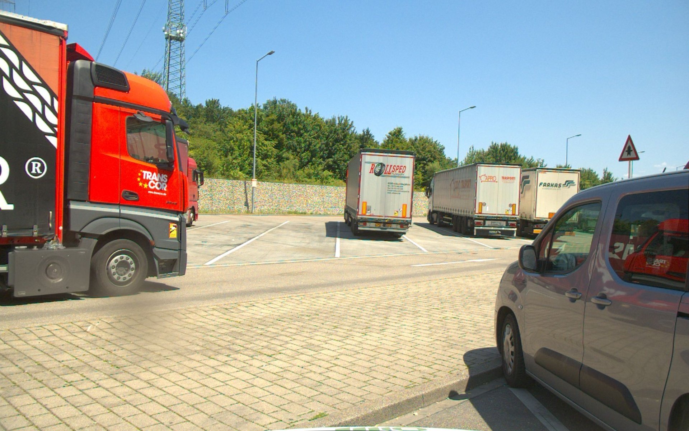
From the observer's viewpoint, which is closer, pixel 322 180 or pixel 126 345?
pixel 126 345

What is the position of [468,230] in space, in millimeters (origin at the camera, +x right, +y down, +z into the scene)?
(7010, 1071, 34440)

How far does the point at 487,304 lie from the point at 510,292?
3807mm

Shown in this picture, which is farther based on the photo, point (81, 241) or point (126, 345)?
point (81, 241)

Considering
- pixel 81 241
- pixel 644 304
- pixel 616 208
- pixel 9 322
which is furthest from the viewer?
pixel 81 241

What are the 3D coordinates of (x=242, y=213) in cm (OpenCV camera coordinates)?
(-857, 13, 4604)

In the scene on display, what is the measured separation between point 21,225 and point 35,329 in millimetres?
2675

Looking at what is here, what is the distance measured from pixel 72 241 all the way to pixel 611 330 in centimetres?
834

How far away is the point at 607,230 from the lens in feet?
12.3

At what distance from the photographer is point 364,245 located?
922 inches

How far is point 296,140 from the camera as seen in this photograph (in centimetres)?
5691

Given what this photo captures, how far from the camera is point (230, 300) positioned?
30.5ft

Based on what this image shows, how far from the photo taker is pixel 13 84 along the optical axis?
8.24 m

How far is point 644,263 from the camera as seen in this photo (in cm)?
355

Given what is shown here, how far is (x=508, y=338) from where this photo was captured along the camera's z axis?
5.62m

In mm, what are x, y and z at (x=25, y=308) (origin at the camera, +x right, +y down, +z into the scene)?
(-4666, 1321, 8331)

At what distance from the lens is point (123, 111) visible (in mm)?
9600

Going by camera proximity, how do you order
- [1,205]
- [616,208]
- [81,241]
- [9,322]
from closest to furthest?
[616,208], [9,322], [1,205], [81,241]

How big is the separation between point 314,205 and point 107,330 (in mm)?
47451

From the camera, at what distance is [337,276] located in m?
13.2

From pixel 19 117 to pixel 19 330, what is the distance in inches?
136

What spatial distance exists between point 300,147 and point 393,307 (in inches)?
1939

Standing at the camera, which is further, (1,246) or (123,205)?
(123,205)
